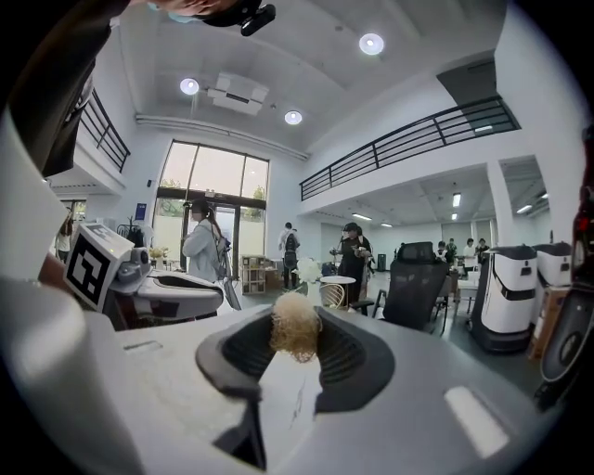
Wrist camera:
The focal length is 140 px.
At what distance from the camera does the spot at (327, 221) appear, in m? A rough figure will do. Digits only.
5.8

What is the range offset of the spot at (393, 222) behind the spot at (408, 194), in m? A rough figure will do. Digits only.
2.2

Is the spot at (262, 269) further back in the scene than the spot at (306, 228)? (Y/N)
N

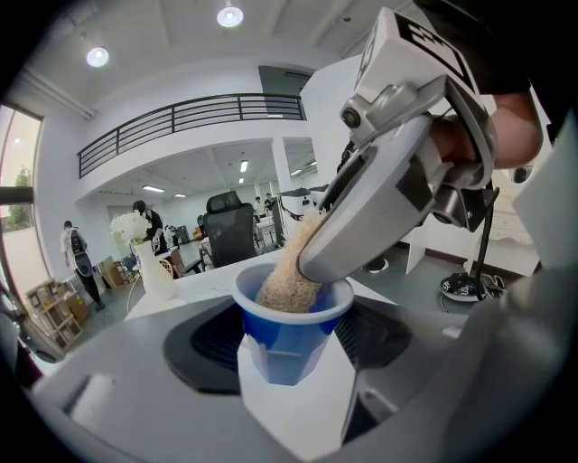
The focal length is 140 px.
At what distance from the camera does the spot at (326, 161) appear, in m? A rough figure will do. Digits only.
2.7

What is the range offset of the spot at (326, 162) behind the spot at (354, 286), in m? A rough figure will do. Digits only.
2.4

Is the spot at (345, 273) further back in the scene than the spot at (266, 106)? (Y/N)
N

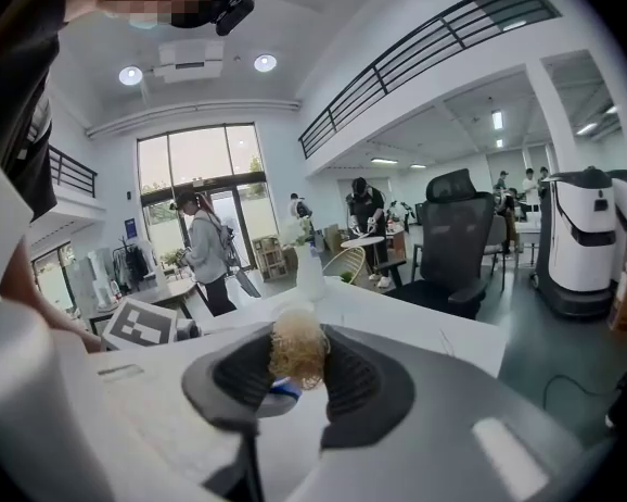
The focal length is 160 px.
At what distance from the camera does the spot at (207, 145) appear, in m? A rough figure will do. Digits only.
3.4

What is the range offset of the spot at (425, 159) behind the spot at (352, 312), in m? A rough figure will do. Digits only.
3.9

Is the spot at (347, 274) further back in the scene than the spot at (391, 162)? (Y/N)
N

